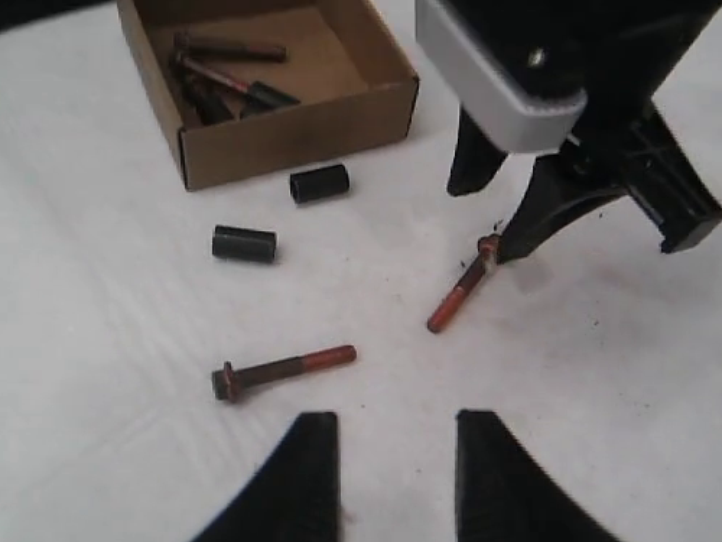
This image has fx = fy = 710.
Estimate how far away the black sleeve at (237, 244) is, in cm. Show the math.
Physical size ≈ 3.5 cm
Endpoints: (213, 241), (276, 249)
Apparent size = √((276 − 213)² + (249 − 241)²) = 64 px
Depth = focal length × physical size ÷ apparent size = 710 × 3.5 ÷ 64 = 38.8 cm
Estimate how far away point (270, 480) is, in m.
0.092
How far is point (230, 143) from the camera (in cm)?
41.2
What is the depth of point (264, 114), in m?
0.405
